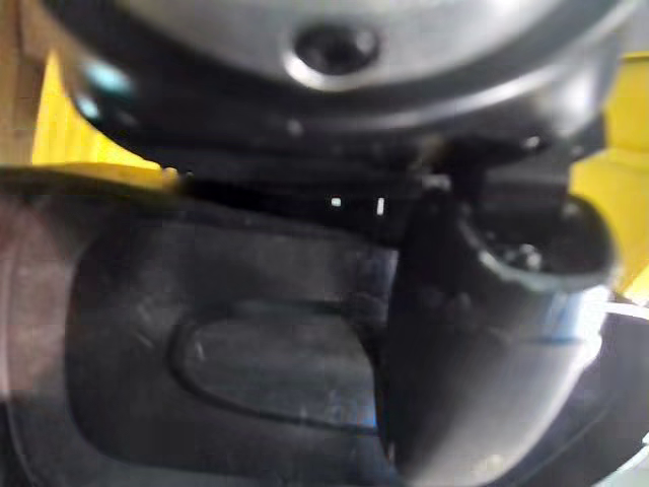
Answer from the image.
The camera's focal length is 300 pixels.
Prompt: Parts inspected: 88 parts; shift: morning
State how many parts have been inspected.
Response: 88 parts have been inspected.

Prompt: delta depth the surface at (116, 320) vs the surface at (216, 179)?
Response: 44 mm

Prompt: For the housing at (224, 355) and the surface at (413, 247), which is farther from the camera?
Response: the housing at (224, 355)

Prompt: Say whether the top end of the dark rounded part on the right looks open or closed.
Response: The top end of the dark rounded part looks open.

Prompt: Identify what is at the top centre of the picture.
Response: It is a rounded black part with a silver-grey face and a small dark round spot on it.

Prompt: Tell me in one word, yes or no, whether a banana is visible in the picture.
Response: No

